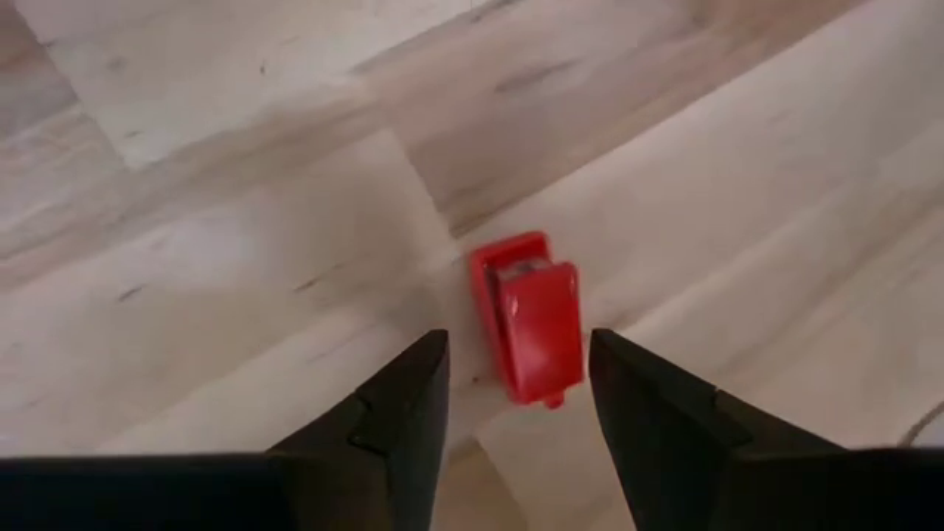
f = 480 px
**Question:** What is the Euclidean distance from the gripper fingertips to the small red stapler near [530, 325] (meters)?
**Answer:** 0.008

